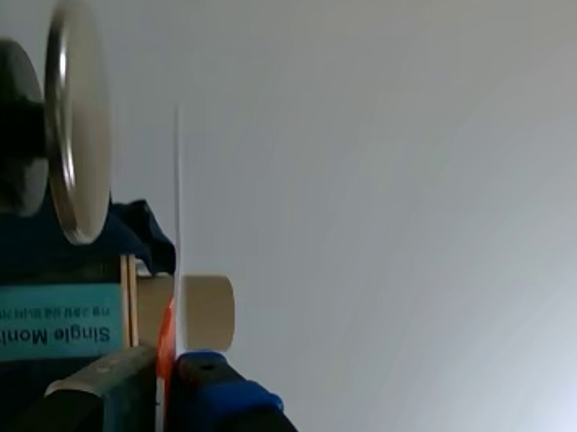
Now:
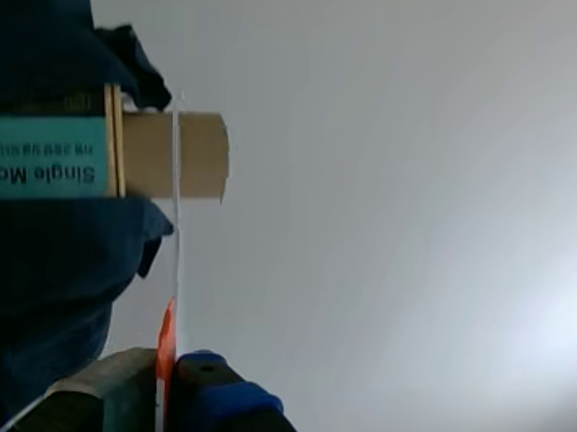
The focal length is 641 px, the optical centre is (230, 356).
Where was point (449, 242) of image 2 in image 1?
[452, 382]
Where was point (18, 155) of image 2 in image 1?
[40, 318]
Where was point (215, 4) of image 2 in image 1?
[221, 177]
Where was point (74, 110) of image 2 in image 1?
[92, 277]
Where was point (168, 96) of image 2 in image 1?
[178, 262]
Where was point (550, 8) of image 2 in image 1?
[523, 173]
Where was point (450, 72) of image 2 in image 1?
[438, 229]
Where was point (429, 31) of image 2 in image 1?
[416, 195]
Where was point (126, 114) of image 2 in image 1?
[139, 279]
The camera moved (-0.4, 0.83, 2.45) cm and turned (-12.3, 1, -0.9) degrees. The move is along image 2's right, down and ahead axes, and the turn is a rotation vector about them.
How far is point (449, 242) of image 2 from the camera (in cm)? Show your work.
Same point in image 1: (452, 382)
Lens distortion: small
With the camera's turn undone = (452, 382) rotated by (12.3, -1, 0.9) degrees = (443, 247)
Disparity in x = 443 - 449 = -6 px, too small to triangulate
Depth by eye ≈ 128.9 cm
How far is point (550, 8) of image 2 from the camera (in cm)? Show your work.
Same point in image 1: (523, 173)
Lens distortion: too large to triangulate
Depth by eye ≈ 86.7 cm
